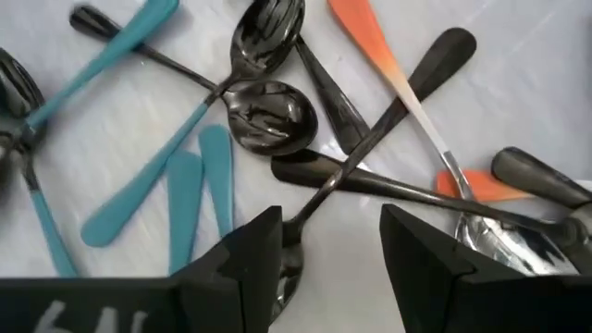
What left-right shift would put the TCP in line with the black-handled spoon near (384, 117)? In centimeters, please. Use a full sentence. The sideways correction needed to align the end effector with the black-handled spoon near (384, 117) is 3.4 cm to the right.
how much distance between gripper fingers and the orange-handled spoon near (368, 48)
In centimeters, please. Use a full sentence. Right now, the orange-handled spoon near (368, 48) is 10.6 cm from the gripper tips.
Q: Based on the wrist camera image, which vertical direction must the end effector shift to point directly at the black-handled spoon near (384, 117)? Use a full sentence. In the wrist camera frame, the gripper points at the black-handled spoon near (384, 117) by going up.
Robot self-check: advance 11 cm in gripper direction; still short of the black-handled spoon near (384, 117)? No
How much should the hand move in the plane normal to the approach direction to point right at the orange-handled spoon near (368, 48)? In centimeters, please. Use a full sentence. Aligning the claw with the orange-handled spoon near (368, 48) in the tool frame takes 2.8 cm to the right and 5.9 cm up.
